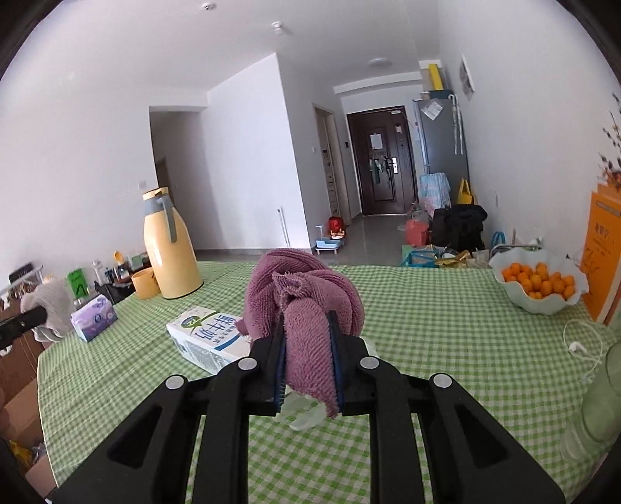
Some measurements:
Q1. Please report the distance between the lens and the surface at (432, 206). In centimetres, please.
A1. 223.6 centimetres.

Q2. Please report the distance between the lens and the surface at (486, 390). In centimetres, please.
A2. 18.9 centimetres.

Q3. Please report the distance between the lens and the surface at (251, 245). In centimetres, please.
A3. 348.1 centimetres.

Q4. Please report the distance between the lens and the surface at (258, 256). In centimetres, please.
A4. 330.5 centimetres.

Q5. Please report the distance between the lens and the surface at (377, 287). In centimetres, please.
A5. 48.5 centimetres.

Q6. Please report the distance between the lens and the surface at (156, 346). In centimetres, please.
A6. 38.3 centimetres.

